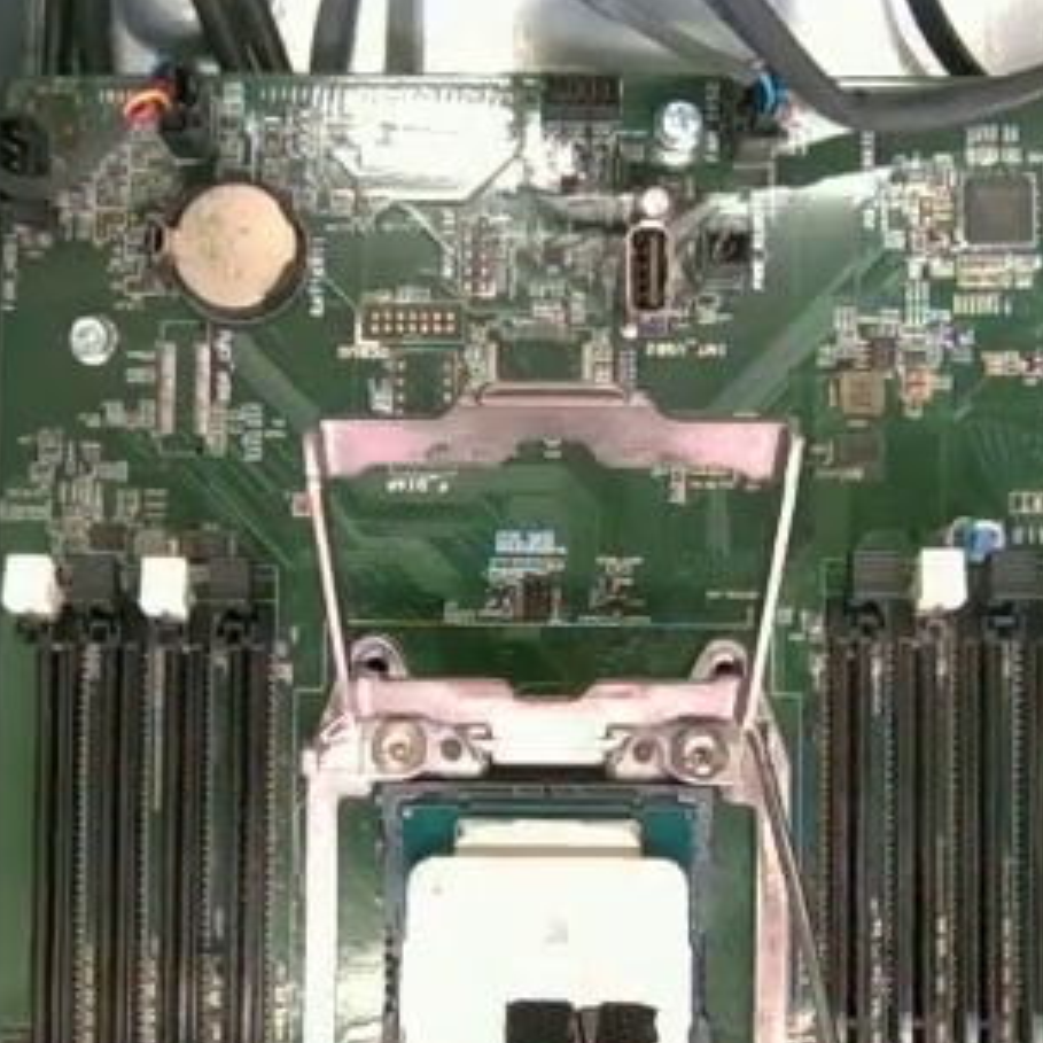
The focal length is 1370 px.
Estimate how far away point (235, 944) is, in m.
0.214
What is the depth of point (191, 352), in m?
0.221
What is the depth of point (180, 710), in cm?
21.5
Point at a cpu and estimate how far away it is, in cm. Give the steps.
Location: (531, 948)
Opposite edges: (397, 974), (693, 974)
Size in the image = 693 - 397 = 296 px
Real size ~ 4.5 cm
Depth = focal length * real size / size in the image = 1370 * 4.5 / 296 = 20.8 cm
